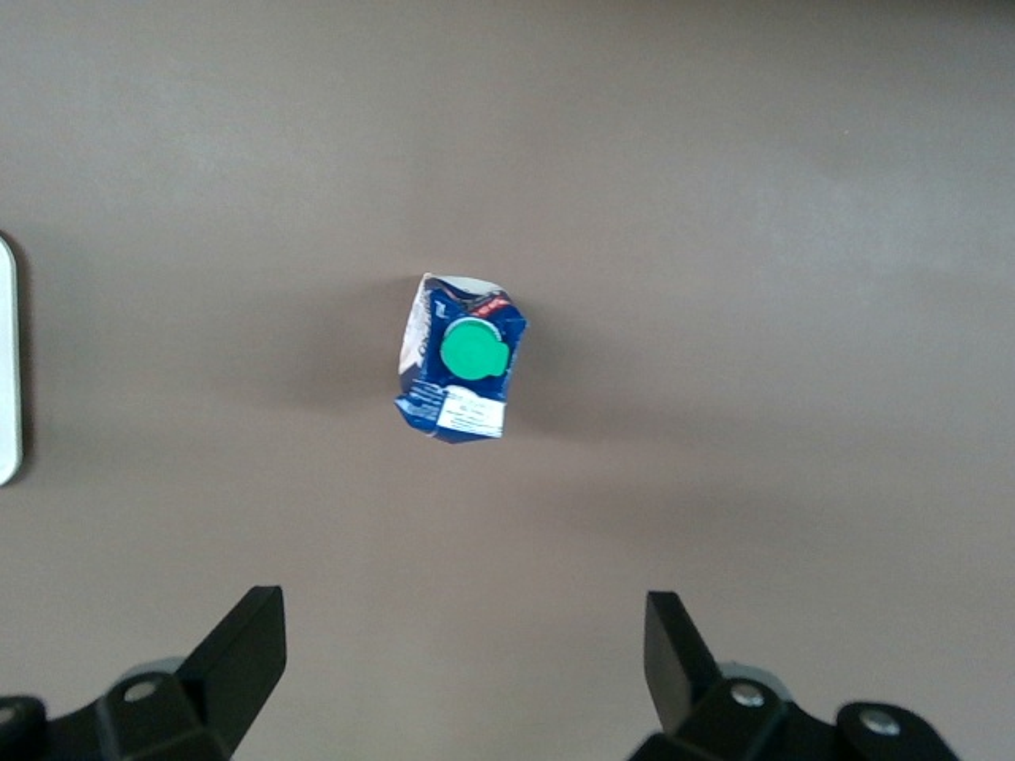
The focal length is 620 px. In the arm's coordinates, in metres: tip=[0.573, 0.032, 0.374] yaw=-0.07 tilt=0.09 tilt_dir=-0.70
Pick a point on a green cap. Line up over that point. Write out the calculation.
Green cap: at (473, 352)
Spot straight below the gripper: (464, 433)
Error right in the picture ≈ 0.006 m
Error up in the picture ≈ 0.046 m
Picture right, in the arm's axes = (cos(yaw), sin(yaw)) = (cos(-0.07), sin(-0.07)) = (0.998, -0.070)
Picture up, in the arm's axes = (-sin(yaw), cos(yaw)) = (0.070, 0.998)
Move = error right × picture right + error up × picture up = 0.006 × (0.998, -0.070) + 0.046 × (0.070, 0.998) = (0.009, 0.045) m
New position = tip + move = (0.573, 0.032) + (0.009, 0.045) = (0.582, 0.077) m
Distance to move = √(0.009² + 0.045²) = 0.046 m
Lined up already (within 0.02 m)? 0.046 ≥ 0.02, so no
